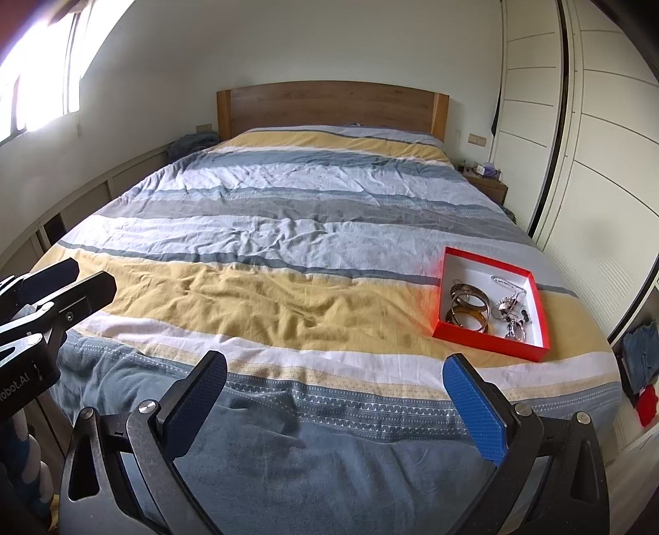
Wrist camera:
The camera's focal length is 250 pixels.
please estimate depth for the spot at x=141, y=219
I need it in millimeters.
626 millimeters.
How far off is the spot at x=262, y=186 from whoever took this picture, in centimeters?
83.6 centimeters.
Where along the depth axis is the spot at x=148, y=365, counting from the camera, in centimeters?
25.1 centimeters.
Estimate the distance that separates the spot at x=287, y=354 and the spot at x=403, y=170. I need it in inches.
42.2 inches.
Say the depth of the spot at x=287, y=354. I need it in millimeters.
308 millimeters.
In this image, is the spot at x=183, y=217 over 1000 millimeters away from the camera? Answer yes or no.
No.
